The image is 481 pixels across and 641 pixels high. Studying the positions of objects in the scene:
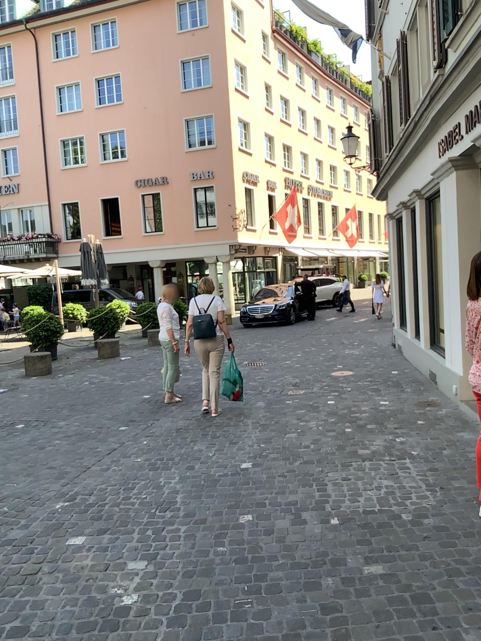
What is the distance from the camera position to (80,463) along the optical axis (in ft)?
16.0

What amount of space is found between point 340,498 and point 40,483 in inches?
97.2

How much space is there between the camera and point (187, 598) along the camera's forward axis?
2670 millimetres

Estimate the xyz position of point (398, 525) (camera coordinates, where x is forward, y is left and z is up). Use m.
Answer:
(3.22, -0.94, -1.25)

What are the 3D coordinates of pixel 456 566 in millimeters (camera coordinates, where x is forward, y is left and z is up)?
(2744, -1100, -1269)

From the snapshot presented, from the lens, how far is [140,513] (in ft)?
12.2

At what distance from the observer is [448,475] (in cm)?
393

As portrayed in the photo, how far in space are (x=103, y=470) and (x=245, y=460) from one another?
4.08ft

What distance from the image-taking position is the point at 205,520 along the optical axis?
352 cm

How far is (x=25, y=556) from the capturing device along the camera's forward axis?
322cm

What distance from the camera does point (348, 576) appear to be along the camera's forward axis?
273 cm

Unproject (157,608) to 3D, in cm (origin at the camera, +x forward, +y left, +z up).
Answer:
(261, 41, -141)

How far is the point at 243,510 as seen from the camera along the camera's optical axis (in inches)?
142

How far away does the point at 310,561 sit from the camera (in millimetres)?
2906
